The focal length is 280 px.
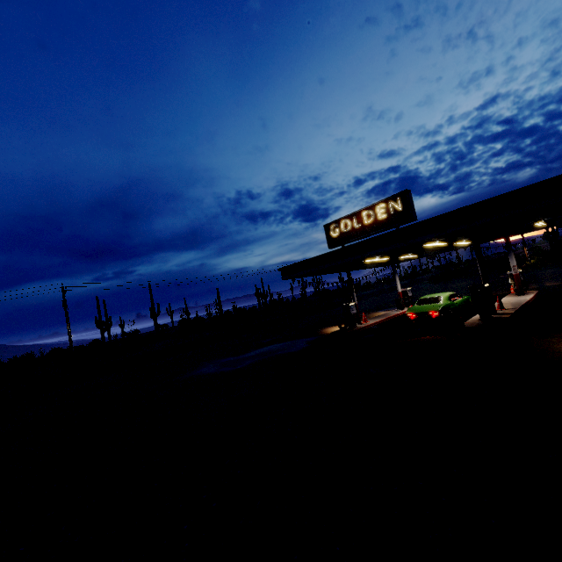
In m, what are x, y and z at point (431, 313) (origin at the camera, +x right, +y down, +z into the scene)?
(7.22, 1.58, 13.48)

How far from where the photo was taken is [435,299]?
14.3m

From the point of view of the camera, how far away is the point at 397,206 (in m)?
14.1

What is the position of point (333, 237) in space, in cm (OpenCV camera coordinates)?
(321, -267, 1725)

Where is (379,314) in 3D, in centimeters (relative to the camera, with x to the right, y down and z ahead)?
(815, 279, 2319)

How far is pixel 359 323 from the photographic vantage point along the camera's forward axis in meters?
18.4

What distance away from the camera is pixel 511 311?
1305 centimetres

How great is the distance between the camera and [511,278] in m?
17.8

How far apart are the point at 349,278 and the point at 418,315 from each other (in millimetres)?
5502

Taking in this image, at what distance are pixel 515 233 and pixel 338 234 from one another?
1291cm

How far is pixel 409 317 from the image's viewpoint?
561 inches

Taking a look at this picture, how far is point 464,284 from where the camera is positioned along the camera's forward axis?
3347cm

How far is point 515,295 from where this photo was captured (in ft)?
58.2

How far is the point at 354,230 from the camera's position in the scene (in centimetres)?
1609

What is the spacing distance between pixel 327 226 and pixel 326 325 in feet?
27.3
